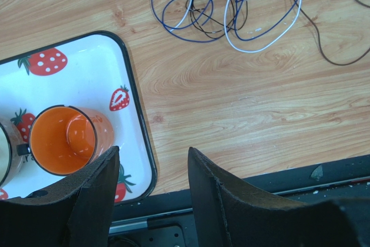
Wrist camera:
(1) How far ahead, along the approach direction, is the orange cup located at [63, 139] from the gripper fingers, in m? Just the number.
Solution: 0.120
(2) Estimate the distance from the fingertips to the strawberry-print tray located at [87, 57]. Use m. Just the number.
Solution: 0.259
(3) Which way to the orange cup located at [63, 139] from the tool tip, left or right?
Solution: left
